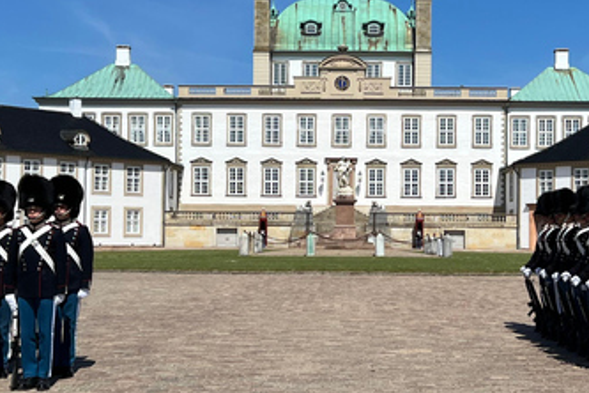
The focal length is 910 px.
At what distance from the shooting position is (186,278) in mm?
27621

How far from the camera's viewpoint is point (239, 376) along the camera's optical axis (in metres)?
9.66

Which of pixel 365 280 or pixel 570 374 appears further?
pixel 365 280

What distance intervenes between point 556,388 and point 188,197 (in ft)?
215

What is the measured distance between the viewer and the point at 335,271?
30386 millimetres

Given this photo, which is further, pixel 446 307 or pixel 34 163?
pixel 34 163

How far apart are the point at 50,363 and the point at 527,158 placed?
193 ft

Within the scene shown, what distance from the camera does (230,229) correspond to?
59.8 metres

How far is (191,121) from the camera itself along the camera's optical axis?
73573 mm

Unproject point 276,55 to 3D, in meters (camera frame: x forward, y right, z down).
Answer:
(80.92, -1.50, -12.31)

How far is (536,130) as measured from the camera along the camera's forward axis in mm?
72781

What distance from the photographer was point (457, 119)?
7327 cm

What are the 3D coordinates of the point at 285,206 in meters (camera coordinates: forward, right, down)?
(71.86, -0.67, 0.80)

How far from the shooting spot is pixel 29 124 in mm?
63899

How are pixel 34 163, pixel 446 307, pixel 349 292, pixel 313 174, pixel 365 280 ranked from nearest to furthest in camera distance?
pixel 446 307, pixel 349 292, pixel 365 280, pixel 34 163, pixel 313 174

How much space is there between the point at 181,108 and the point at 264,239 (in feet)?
90.8

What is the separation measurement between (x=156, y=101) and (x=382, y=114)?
1816 cm

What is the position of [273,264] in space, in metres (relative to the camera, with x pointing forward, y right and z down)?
(33.27, -0.77, 2.51)

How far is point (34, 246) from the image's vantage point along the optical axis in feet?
30.8

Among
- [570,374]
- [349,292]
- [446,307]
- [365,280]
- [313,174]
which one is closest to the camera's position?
[570,374]

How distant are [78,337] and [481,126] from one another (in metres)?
63.0

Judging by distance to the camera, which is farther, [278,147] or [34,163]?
[278,147]

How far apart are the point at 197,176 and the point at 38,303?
64538 millimetres
